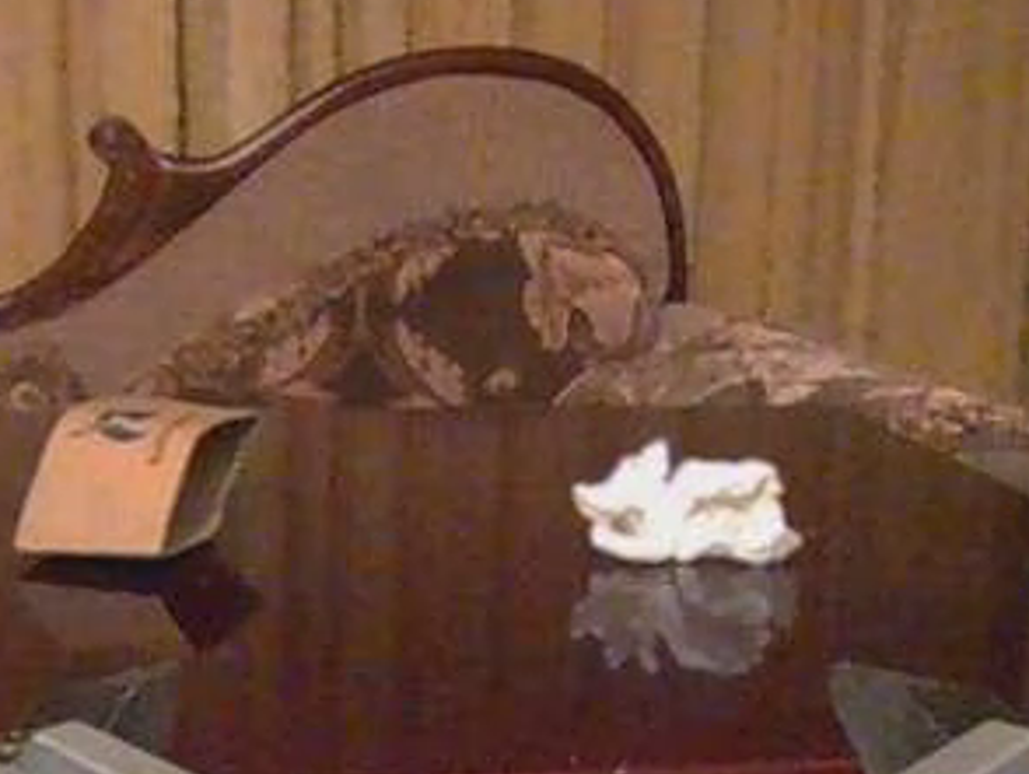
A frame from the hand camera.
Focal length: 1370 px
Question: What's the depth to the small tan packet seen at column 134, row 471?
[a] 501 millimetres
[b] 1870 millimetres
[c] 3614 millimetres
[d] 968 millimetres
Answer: [a] 501 millimetres

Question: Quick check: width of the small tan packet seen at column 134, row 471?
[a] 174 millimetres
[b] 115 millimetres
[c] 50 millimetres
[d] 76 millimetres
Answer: [d] 76 millimetres

